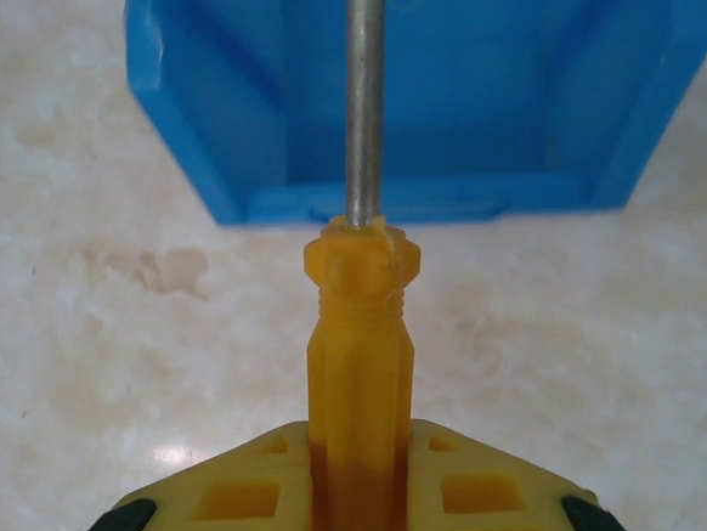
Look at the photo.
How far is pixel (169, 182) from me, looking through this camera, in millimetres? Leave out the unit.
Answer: 255
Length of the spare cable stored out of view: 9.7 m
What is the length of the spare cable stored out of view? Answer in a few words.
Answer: 9.7 m
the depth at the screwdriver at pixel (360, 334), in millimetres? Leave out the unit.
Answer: 69
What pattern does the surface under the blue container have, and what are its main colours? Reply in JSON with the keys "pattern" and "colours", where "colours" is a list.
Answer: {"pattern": "marbled", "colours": ["cream", "beige"]}
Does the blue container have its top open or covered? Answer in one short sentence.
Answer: The blue container's top is open.
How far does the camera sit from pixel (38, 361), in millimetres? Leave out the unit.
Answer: 268
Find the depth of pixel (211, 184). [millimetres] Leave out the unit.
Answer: 170
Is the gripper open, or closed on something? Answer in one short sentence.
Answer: The gripper is closed on the handle of a screwdriver.
